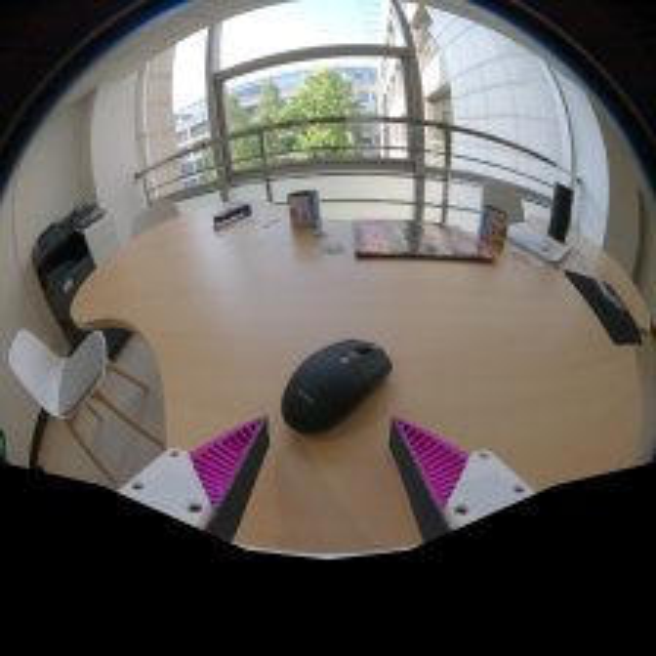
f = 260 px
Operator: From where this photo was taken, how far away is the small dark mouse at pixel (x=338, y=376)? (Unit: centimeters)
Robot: About 20.4 cm
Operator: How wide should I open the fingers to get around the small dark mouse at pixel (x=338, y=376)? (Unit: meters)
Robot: About 0.054 m
